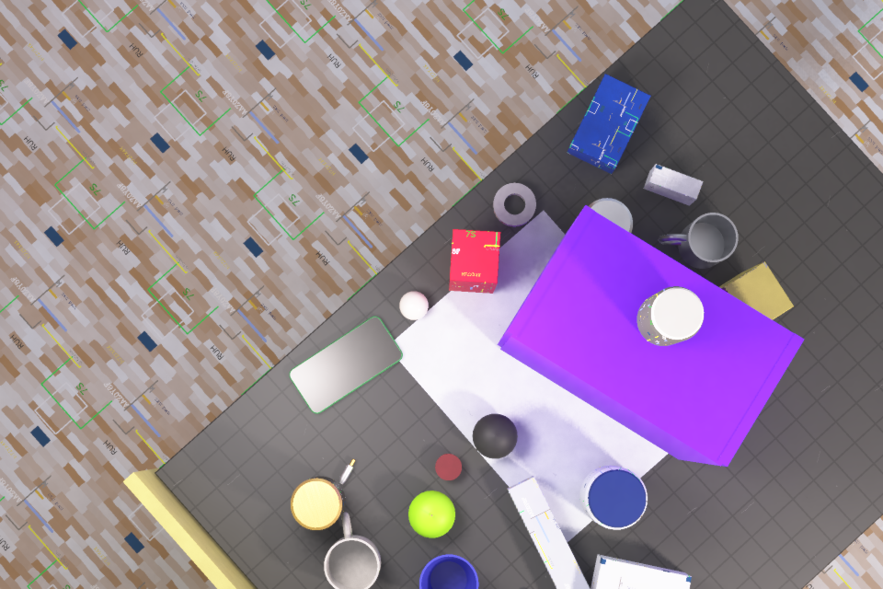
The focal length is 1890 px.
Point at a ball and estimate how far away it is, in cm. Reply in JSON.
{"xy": [413, 306], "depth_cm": 278.4}
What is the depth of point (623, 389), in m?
2.399
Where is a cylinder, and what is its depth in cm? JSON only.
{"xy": [448, 467], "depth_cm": 279.0}
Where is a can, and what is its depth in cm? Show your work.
Location: (317, 502)
Endpoints: (298, 522), (337, 483)
Size in pixels = √((337 - 298)² + (522 - 483)²) = 55 px
Actual size ≈ 7.8 cm
Distance = focal length × actual size / size in pixels = 1890 × 7.8 / 55 = 268.0 cm
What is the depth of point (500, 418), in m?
2.764
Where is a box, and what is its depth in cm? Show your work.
Location: (672, 185)
Endpoints: (649, 175), (697, 194)
Size in pixels = √((697 - 649)² + (194 - 175)²) = 52 px
Actual size ≈ 7.5 cm
Distance = focal length × actual size / size in pixels = 1890 × 7.5 / 52 = 272.6 cm
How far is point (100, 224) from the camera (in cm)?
376.4
